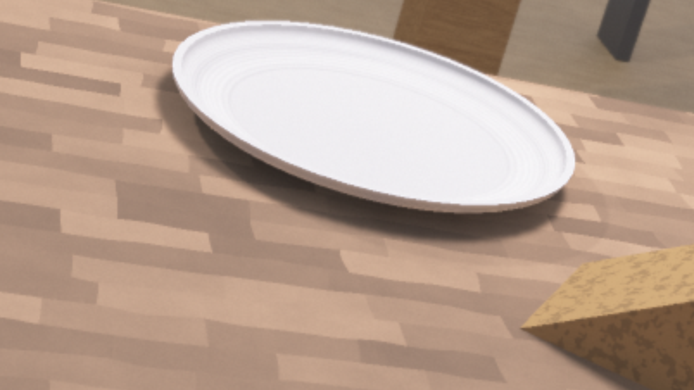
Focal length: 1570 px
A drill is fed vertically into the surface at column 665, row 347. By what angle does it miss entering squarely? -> ~90°.
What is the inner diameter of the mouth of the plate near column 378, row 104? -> ~14 cm.
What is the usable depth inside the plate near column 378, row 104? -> ~1 cm.
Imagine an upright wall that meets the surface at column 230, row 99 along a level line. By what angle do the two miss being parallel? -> ~82°.
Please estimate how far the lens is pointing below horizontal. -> ~24°.
